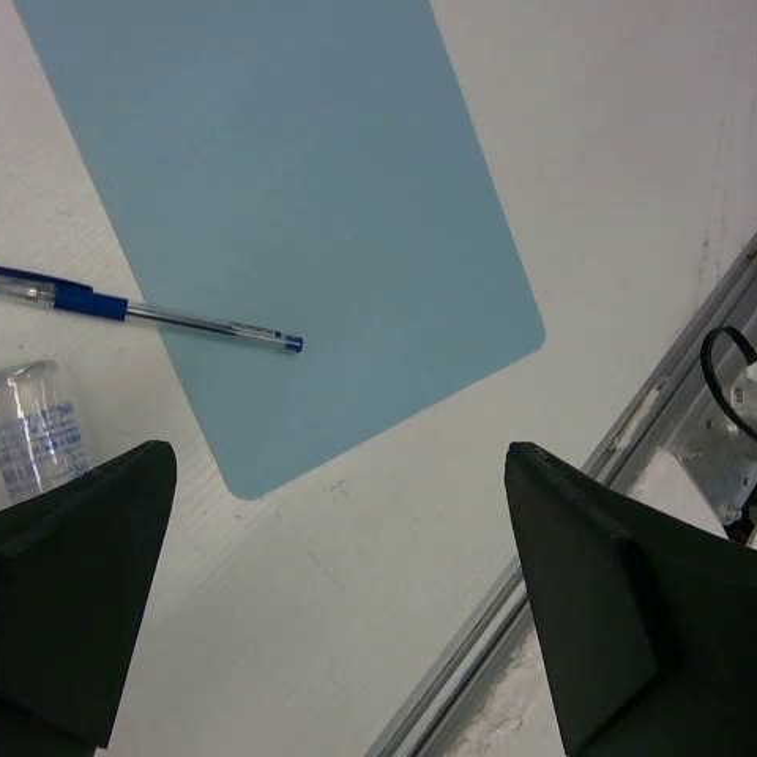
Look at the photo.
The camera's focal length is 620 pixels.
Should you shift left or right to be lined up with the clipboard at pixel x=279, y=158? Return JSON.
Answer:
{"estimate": "left"}
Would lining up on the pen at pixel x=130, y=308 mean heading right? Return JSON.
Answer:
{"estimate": false}
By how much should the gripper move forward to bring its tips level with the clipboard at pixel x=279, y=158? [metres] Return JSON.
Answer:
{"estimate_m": 0.205}
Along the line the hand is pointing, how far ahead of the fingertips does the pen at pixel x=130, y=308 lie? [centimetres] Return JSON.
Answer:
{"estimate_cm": 11.9}
